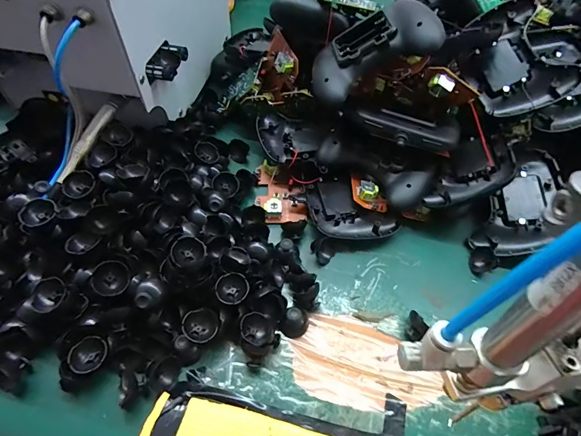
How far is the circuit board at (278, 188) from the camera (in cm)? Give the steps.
Edge pixels: (281, 165), (281, 224)
Physical size: about 6.6 cm
Apparent size = 224 - 165 = 59 px
Focal length: about 350 px
Distance from the camera = focal length * physical size / apparent size = 350 * 6.6 / 59 = 39.2 cm
